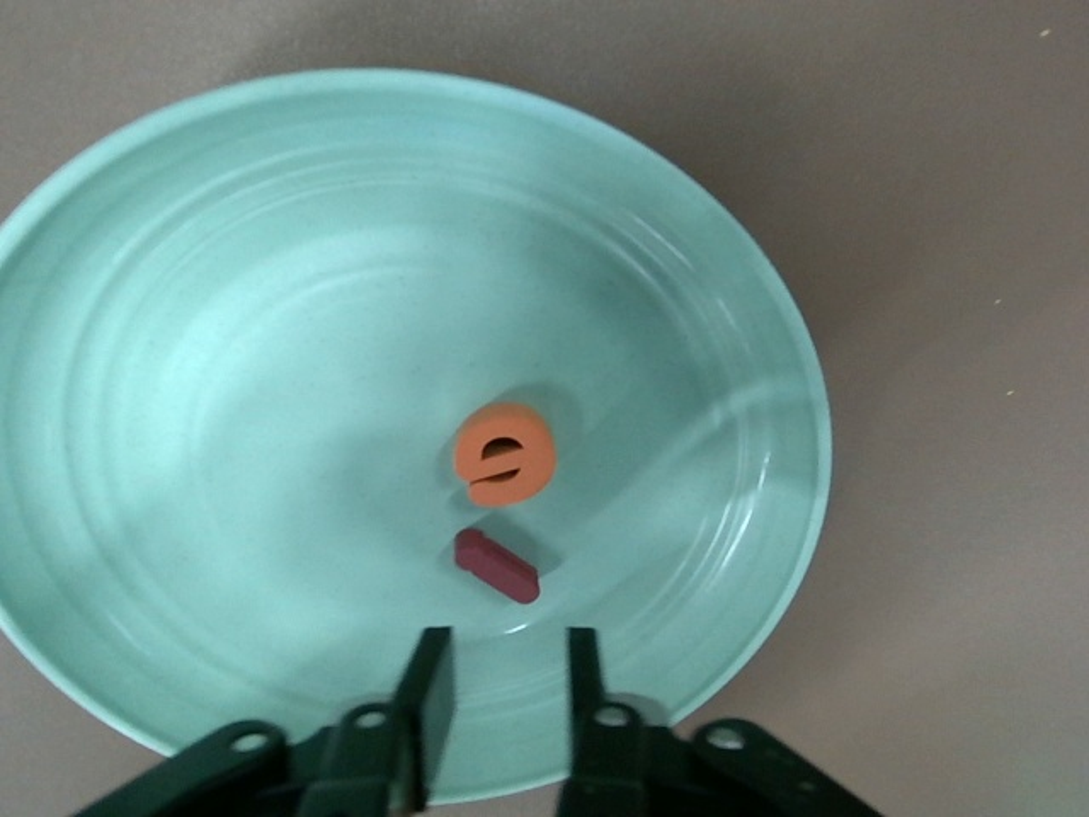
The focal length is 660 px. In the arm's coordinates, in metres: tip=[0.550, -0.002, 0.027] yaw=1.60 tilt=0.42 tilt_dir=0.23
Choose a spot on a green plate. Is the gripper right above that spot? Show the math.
Green plate: pixel (205, 341)
Where the gripper would land: (505, 602)
Gap right in the picture ≈ -0.064 m
Gap up in the picture ≈ 0.078 m
Picture right, in the arm's axes = (cos(yaw), sin(yaw)) = (cos(1.60), sin(1.60)) = (-0.029, 1.000)
Picture up, in the arm's axes = (-sin(yaw), cos(yaw)) = (-1.000, -0.029)
Move = gap right × picture right + gap up × picture up = -0.064 × (-0.029, 1.000) + 0.078 × (-1.000, -0.029) = (-0.076, -0.066) m
Goal = tip + move = (0.550, -0.002) + (-0.076, -0.066) = (0.474, -0.068) m
Distance to move = √((-0.076)² + (-0.066)²) = 0.101 m
Lined up (within 0.02 m)? 0.101 ≥ 0.02, so no
